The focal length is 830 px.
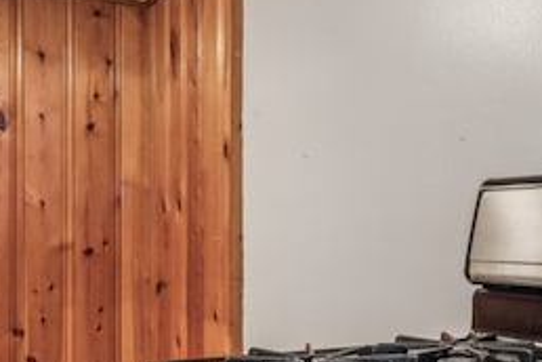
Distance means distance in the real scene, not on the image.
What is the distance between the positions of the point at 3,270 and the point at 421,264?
1857 mm

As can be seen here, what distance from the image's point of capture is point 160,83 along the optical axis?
125 inches

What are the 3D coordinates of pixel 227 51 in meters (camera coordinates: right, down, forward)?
(-0.12, -0.38, 2.57)

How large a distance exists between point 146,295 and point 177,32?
3.24 ft

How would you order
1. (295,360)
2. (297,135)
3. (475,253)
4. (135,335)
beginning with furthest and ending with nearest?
(135,335)
(297,135)
(475,253)
(295,360)

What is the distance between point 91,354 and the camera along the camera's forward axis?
10.6 feet

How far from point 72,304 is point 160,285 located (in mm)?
356

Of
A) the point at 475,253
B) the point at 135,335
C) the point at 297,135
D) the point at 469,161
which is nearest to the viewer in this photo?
the point at 475,253

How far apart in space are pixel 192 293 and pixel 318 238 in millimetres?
776

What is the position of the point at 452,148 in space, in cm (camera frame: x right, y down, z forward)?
(38, -7, 173)

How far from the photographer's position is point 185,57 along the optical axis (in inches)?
116

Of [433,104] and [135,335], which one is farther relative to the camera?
[135,335]

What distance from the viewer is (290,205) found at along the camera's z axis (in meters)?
2.30

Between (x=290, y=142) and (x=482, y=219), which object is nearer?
(x=482, y=219)

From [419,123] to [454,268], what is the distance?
0.34 m

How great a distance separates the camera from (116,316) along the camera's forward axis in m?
3.28

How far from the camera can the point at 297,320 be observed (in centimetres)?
224

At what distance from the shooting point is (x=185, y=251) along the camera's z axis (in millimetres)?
2879

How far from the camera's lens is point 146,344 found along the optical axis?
3.23m

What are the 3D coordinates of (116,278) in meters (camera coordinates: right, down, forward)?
(-0.58, 0.38, 3.28)

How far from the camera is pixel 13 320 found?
10.3 ft

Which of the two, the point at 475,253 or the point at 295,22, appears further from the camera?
the point at 295,22

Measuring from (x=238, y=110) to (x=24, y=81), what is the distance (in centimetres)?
103
